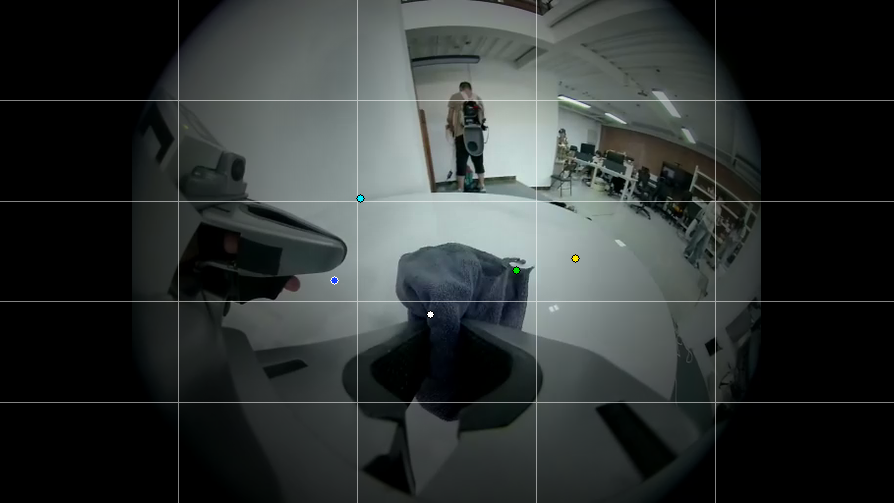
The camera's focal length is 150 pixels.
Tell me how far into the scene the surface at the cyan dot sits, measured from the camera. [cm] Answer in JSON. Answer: {"value_cm": 41.9}
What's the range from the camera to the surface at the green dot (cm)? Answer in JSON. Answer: {"value_cm": 10.9}
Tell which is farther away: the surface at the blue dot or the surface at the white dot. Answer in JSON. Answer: {"value": "surface at the blue dot"}
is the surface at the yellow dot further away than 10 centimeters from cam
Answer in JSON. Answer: {"value": true}
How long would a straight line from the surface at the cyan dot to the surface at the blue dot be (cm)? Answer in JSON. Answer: {"value_cm": 33.5}
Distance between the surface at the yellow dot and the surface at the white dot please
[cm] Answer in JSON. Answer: {"value_cm": 20.1}
